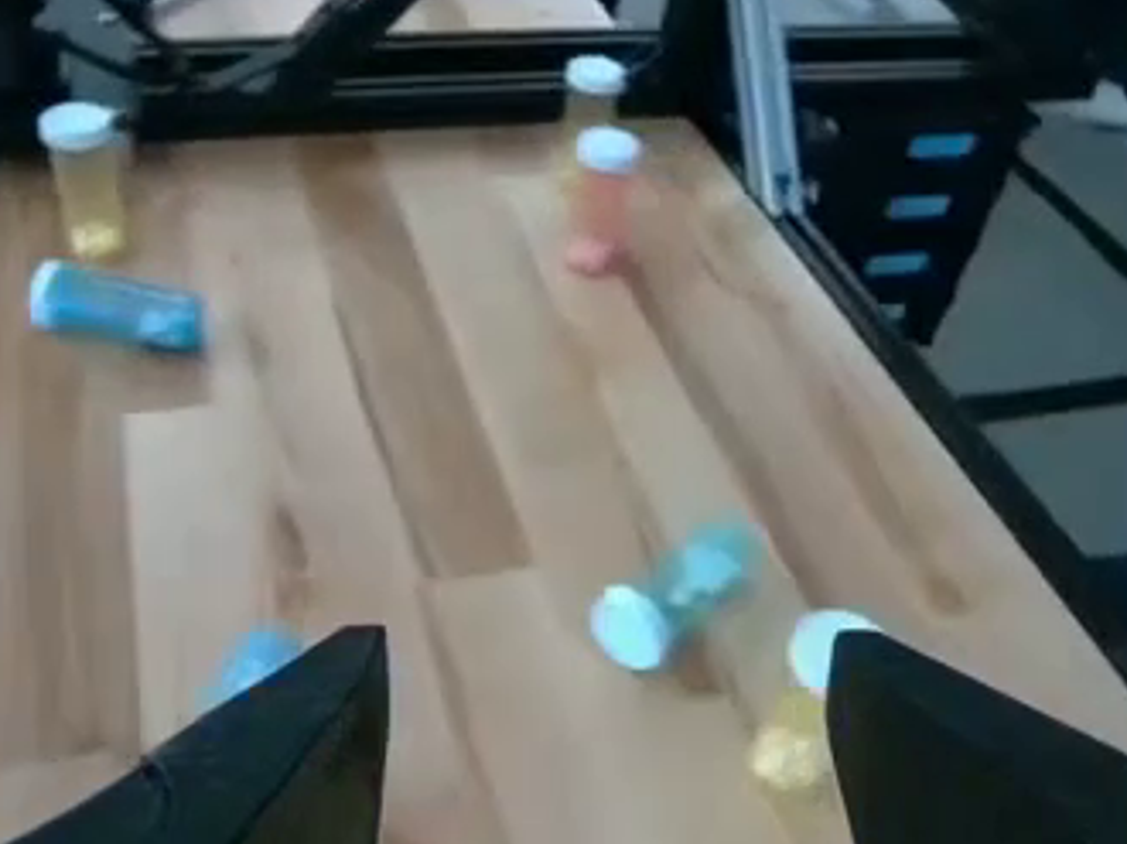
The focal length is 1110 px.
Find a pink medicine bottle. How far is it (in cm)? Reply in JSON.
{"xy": [609, 145], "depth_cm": 47.4}
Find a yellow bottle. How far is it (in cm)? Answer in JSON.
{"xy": [80, 134], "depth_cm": 44.0}
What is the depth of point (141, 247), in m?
0.49
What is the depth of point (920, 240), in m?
0.73
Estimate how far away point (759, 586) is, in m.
0.39
